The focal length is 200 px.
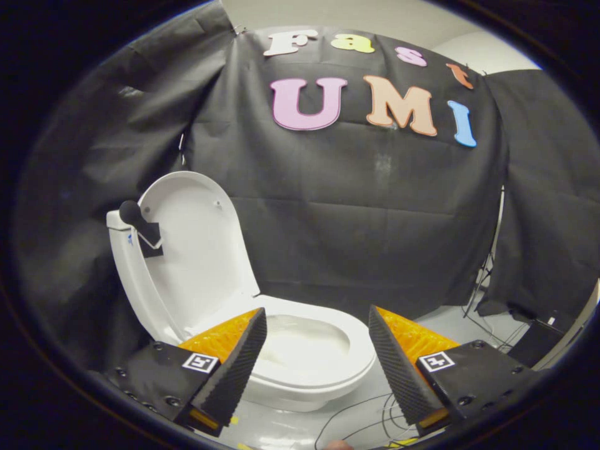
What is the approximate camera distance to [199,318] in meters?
0.463

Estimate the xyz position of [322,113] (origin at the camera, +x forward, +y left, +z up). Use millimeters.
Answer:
(655, -71, 478)

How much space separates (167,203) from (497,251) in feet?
4.636

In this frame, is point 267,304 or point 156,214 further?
point 267,304

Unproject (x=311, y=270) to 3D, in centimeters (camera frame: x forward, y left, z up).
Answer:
(77.2, -4.2, -20.0)

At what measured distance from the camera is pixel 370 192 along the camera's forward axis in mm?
700

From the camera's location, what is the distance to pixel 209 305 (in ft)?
1.655

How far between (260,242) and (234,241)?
0.535ft

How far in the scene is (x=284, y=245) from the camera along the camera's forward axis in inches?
30.16

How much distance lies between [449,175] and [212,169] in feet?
3.140

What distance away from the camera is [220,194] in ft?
1.831

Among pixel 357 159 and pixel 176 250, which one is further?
pixel 357 159

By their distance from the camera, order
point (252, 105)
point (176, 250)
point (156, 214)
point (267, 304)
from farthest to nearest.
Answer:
point (252, 105), point (267, 304), point (176, 250), point (156, 214)

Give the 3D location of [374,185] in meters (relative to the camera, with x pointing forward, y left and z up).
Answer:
(0.694, -0.266, 0.165)

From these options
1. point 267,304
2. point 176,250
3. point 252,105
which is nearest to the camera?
point 176,250

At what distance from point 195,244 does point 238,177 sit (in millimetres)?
364

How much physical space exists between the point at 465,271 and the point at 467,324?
1.139ft

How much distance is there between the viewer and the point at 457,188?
0.656 m

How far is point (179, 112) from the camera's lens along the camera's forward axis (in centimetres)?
55.4

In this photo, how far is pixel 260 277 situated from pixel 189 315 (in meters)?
0.389

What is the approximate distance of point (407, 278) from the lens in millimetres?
744

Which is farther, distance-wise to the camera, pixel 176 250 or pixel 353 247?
pixel 353 247

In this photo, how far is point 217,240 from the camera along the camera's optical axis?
0.575 m
